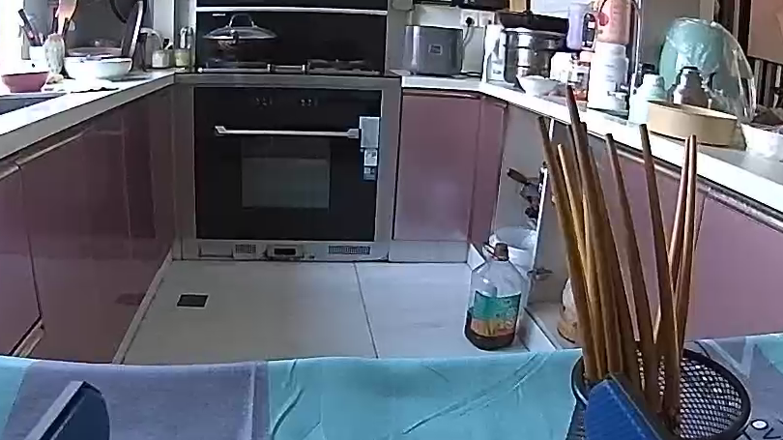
In the real world, how wide is the oven near (290, 177), in feet? Roughly is fine. The width of the oven near (290, 177) is 3 ft.
please estimate depth for the oven near (290, 177)
Report lengths in feet. Roughly is fine. The distance between the lens and the oven near (290, 177) is 8 ft.
